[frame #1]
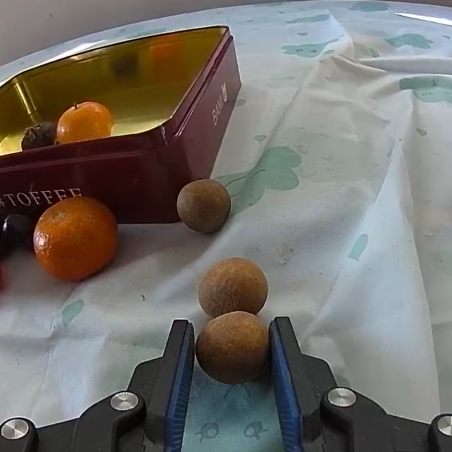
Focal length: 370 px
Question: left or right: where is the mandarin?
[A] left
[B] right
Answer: A

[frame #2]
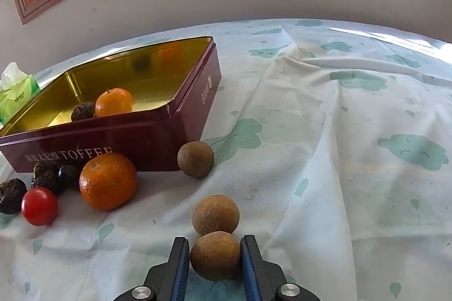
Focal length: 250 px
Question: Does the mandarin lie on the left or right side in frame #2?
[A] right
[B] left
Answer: B

